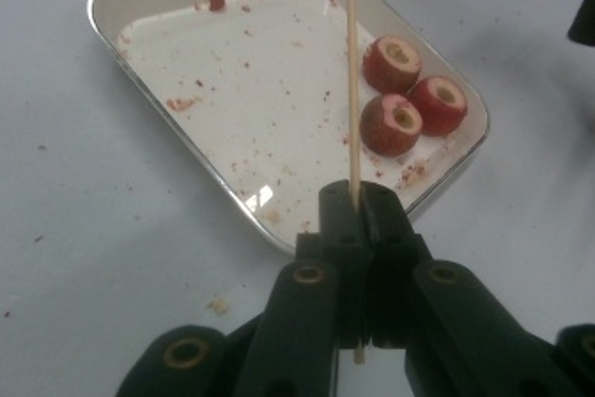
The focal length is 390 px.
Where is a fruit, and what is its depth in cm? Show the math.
Location: (390, 117)
Opposite edges: (390, 94), (390, 155)
Span in pixels = 155 - 94 = 61 px
True span ≈ 2.8 cm
Distance = focal length * true span / span in pixels = 390 * 2.8 / 61 = 17.9 cm
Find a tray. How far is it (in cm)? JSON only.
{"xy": [238, 70], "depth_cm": 17.5}
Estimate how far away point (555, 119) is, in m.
0.259
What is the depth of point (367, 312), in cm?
7.7
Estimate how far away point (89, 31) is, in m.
0.161
